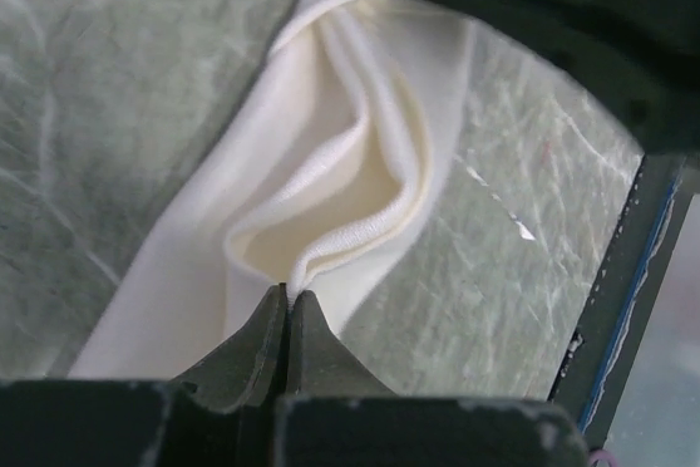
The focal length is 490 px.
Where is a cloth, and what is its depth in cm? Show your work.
Pixel: (318, 188)
Edges: (215, 148), (398, 258)
Size in the image = √((398 - 215)² + (258 - 148)²) = 214 px
Physical size ≈ 8.5 cm
Distance from the camera = focal length × physical size / size in the image = 490 × 8.5 / 214 = 19.5 cm
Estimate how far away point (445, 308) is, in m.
0.27
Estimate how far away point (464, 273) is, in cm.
27.2
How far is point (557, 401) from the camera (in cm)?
37.0
